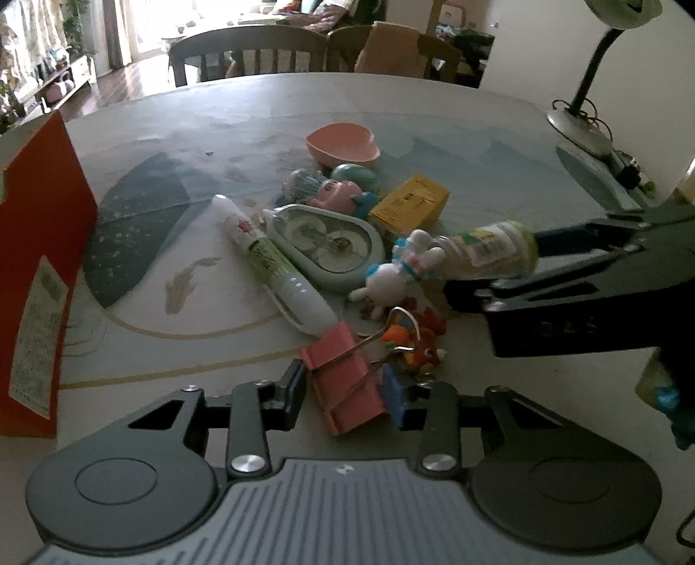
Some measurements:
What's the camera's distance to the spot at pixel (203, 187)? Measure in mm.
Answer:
about 255mm
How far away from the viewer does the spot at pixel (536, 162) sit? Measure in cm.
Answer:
about 36cm
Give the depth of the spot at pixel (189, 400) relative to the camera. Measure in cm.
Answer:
about 9cm
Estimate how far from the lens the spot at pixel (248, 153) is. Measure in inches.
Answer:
about 11in
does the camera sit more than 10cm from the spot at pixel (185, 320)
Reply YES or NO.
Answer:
YES
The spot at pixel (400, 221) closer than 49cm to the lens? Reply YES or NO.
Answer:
YES
